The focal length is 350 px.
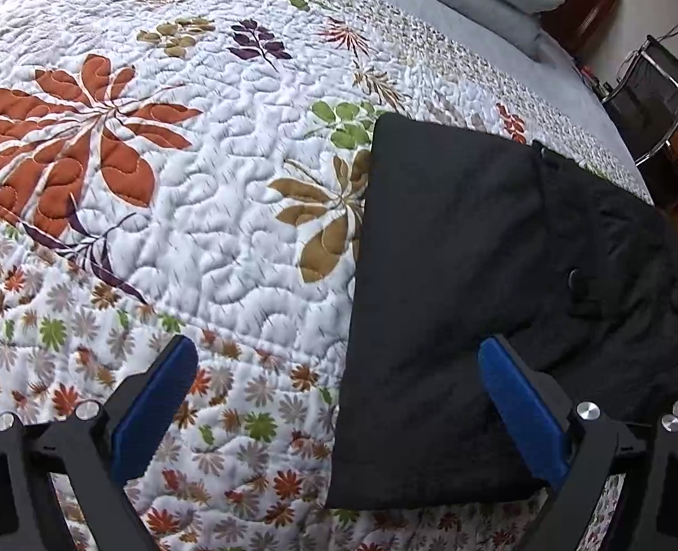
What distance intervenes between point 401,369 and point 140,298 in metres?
0.137

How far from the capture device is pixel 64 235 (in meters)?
0.137

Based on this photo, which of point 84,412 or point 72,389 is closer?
point 84,412

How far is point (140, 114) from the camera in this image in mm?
189

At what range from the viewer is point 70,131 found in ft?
0.516

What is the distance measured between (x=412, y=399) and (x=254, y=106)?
23.2 cm

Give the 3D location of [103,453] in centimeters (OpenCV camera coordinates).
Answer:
(-5.4, 4.3, 5.9)

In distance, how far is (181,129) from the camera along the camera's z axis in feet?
0.657

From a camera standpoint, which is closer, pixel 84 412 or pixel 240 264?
pixel 84 412

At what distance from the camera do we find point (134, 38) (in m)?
0.217

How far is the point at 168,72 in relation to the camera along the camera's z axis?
0.711ft

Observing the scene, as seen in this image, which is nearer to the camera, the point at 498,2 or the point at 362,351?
the point at 362,351

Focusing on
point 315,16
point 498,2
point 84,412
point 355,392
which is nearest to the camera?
point 84,412

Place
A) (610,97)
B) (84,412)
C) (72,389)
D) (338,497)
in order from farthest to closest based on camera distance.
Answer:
(610,97)
(338,497)
(72,389)
(84,412)

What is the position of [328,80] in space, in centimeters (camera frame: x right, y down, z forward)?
(-1.1, -19.5, 30.6)

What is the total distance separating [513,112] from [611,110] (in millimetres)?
1452

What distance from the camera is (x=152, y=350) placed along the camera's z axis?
14.1cm

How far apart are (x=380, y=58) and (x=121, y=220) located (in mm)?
401

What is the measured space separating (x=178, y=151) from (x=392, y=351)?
0.576 ft

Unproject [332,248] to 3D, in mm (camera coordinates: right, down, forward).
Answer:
(-4, -16, 208)

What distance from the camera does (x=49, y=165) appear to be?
0.467 feet

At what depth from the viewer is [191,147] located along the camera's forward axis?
19.7 centimetres

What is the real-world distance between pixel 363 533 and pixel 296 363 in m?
0.105
